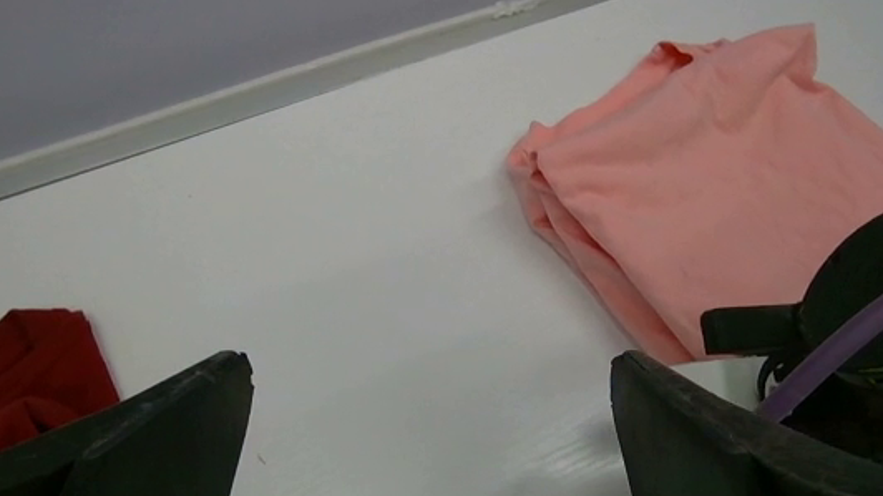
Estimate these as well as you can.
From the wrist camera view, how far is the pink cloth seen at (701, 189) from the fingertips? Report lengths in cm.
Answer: 35.2 centimetres
